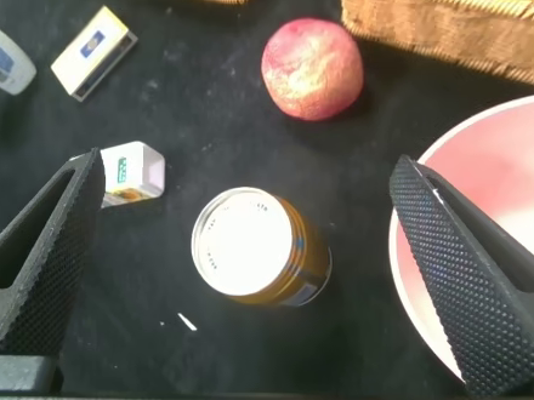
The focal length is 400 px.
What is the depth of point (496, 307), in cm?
7.7
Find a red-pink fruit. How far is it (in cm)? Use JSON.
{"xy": [311, 60], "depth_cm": 26.1}
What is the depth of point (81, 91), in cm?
44.2
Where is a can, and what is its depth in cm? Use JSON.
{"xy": [260, 252], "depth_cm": 20.8}
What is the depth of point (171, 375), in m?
0.303
